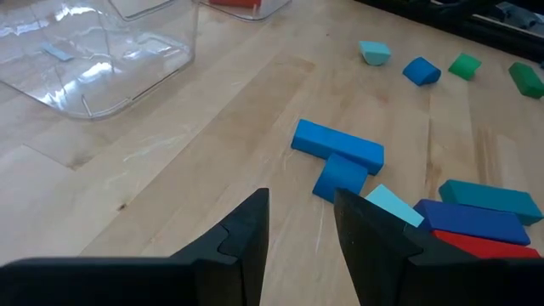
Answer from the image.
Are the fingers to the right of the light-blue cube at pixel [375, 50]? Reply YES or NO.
NO.
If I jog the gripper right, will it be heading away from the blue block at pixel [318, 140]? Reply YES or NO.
NO.
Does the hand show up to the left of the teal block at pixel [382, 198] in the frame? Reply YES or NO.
YES.
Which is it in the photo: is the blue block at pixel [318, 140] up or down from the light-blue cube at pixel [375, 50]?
Down.
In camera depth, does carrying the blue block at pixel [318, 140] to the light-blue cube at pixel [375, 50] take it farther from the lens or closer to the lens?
Farther.
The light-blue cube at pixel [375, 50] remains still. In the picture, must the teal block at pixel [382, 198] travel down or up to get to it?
Up.
